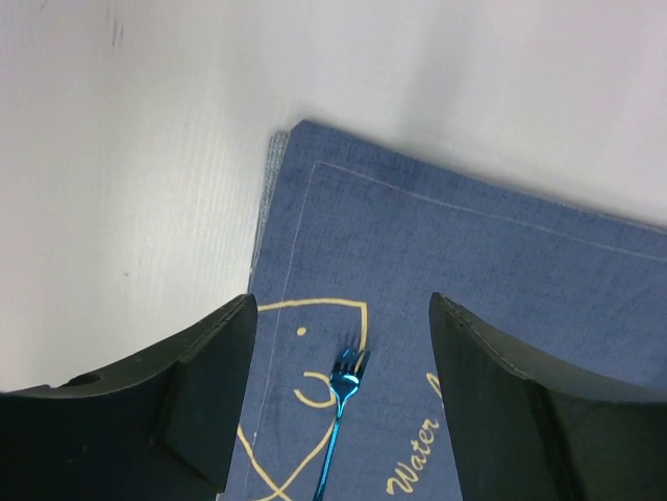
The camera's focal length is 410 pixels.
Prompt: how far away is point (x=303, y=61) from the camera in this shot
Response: 9.1 inches

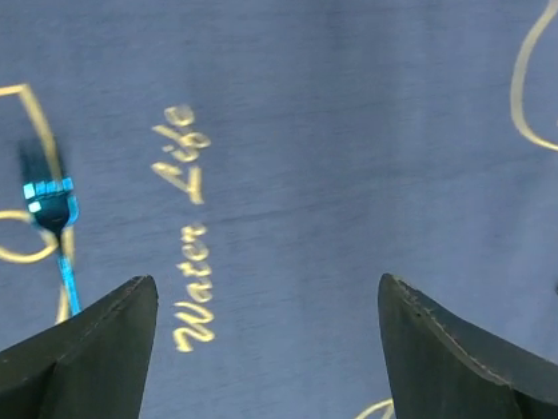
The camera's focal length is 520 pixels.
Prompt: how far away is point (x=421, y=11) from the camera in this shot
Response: 14.7 inches

